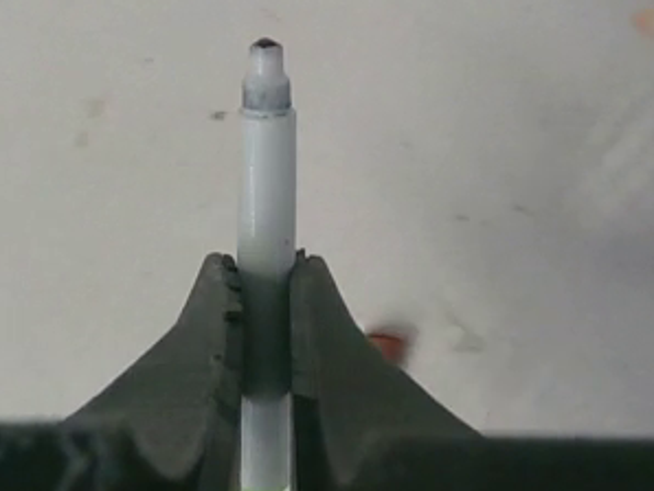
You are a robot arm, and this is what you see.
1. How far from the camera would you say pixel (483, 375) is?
Around 0.24 m.
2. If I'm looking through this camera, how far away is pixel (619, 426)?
Around 0.22 m.
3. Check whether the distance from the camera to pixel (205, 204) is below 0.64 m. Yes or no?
Yes.
